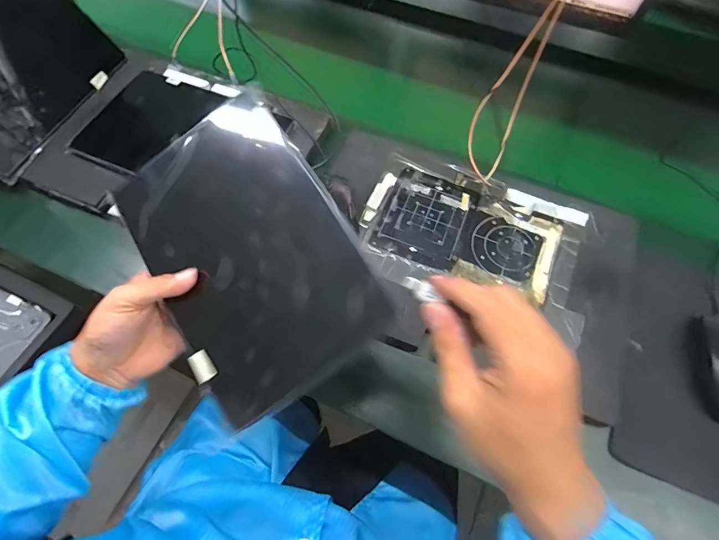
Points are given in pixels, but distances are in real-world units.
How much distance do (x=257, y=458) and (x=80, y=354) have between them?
0.974 feet

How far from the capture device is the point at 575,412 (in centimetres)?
22.4

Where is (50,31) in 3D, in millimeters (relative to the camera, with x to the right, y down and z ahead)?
(-746, -574, 917)

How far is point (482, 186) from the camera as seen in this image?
1.635 ft

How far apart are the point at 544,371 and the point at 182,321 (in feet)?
0.914

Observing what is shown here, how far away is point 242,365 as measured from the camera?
303 mm

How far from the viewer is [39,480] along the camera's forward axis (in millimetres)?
322

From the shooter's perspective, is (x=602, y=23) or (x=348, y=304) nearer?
(x=348, y=304)

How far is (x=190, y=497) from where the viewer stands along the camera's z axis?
1.451ft

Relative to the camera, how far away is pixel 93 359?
0.320 meters

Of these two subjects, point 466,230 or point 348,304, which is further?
point 466,230

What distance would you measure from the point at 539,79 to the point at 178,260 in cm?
80.8

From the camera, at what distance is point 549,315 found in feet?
1.377

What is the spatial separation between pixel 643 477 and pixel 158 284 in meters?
0.498

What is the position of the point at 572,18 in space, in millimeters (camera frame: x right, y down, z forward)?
(356, -421, 636)

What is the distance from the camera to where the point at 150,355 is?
349 mm

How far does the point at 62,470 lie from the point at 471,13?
0.960 meters

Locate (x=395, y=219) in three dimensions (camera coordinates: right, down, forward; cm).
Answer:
(4.4, -6.2, 47.3)

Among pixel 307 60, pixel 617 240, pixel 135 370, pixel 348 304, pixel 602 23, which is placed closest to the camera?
pixel 348 304

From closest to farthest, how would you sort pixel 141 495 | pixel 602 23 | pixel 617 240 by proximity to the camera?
1. pixel 617 240
2. pixel 141 495
3. pixel 602 23

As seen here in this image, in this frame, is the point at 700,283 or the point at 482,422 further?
the point at 700,283

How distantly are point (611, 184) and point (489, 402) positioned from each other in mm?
530

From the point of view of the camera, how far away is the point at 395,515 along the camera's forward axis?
21.01 inches
